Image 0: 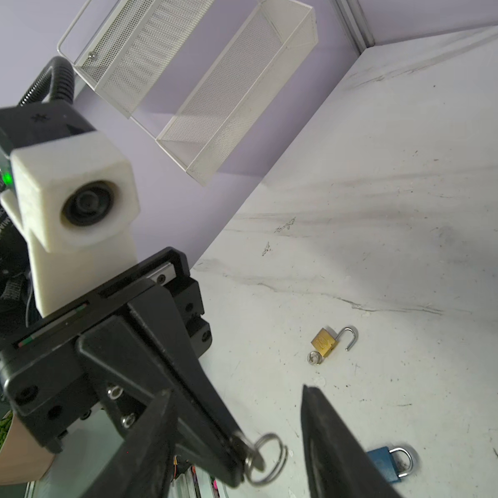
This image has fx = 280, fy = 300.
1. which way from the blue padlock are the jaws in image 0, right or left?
left
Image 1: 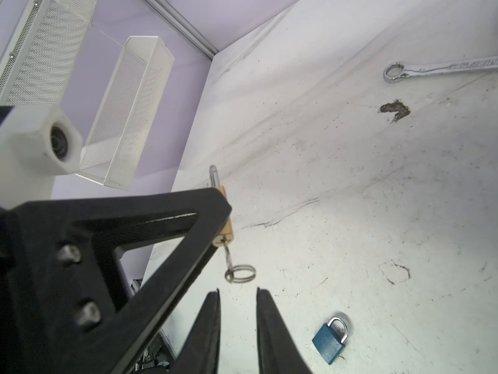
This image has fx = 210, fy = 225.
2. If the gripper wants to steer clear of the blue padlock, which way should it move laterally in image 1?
left
